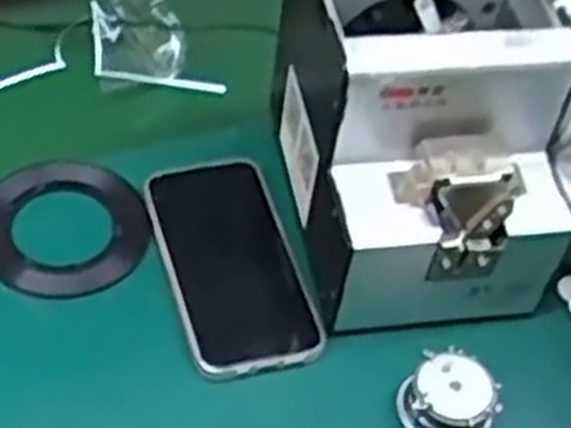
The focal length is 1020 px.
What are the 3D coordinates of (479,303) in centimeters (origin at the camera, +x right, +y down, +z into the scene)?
(10.8, 5.2, 57.6)

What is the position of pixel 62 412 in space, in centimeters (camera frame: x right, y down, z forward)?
(-11.6, 10.3, 51.5)

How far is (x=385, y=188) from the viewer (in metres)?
0.547

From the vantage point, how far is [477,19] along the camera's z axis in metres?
0.601

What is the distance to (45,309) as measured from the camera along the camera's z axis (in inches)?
22.05

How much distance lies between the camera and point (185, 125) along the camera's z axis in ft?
2.289

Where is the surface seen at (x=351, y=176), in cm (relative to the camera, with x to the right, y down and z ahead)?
(3.4, -1.9, 55.2)

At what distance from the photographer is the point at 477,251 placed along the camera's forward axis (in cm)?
53.9

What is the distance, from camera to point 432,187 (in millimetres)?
531

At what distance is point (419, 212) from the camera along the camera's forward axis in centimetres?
53.8

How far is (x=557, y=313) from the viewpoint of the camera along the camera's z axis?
23.86 inches

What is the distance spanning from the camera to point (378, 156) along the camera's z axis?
0.548m
